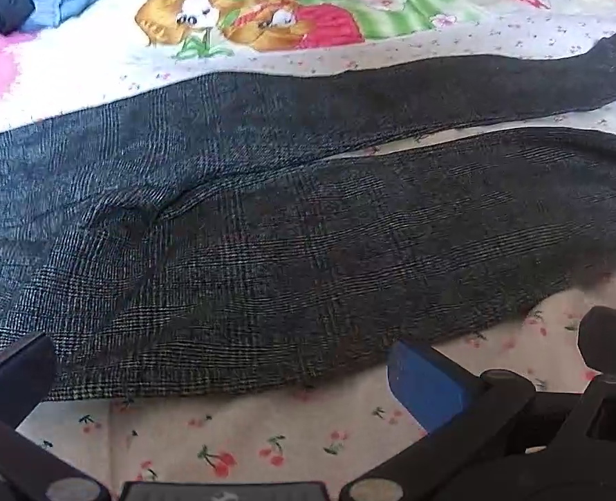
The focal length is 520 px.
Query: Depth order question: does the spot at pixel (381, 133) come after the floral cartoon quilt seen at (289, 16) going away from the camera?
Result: No
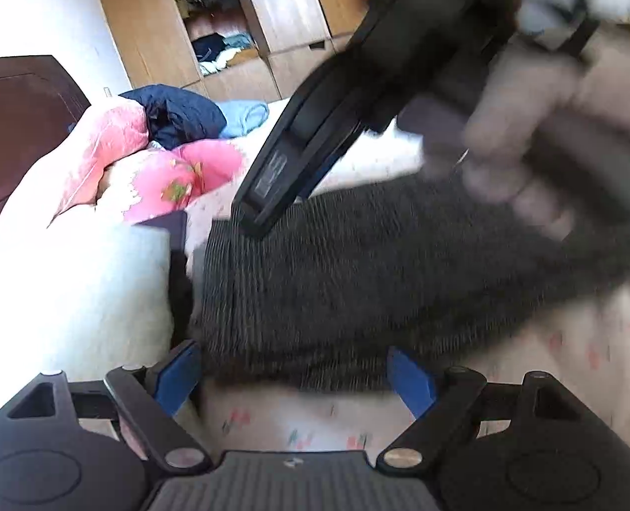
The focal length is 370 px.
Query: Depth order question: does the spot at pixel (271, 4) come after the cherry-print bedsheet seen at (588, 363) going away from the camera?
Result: Yes
